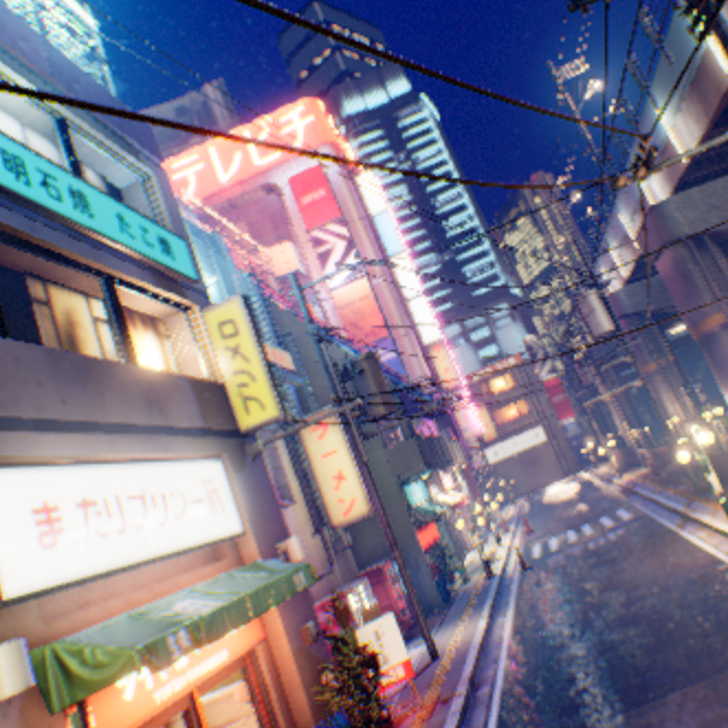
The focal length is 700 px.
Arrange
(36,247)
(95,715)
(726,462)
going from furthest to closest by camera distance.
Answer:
(726,462), (36,247), (95,715)

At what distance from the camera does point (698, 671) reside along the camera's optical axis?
9817 millimetres

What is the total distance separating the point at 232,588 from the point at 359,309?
3759cm

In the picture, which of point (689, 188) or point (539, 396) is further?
point (539, 396)

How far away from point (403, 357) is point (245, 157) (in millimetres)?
19080

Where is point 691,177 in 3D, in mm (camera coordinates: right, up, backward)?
(10673, 6092, -21198)

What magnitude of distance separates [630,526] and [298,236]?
31.5m

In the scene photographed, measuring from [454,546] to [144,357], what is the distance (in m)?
23.5

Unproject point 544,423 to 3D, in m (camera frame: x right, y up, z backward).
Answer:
(18.19, -5.57, -68.86)

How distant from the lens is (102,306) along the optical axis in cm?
1185

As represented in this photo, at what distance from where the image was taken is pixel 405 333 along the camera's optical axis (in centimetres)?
4743

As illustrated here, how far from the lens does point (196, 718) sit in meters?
9.72

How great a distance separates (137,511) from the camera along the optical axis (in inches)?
378

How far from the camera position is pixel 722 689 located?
8951 mm

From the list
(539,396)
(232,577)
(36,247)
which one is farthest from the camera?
(539,396)

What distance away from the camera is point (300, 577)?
1138 cm

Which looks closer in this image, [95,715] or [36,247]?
[95,715]

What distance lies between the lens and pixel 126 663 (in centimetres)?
711

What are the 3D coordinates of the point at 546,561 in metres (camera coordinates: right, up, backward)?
(6.44, -6.68, -24.47)

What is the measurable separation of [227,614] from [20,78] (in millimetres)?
8339

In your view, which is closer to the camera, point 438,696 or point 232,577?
point 232,577

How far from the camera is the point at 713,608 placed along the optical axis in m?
12.0

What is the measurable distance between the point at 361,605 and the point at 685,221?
15.5 meters
